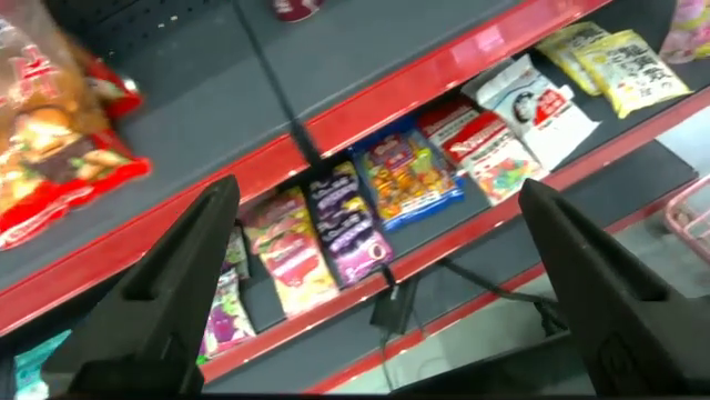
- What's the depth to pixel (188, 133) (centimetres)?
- 39.2 cm
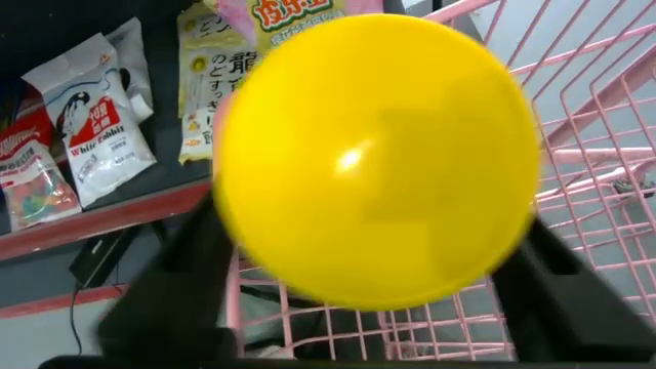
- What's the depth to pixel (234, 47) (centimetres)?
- 47.3 cm
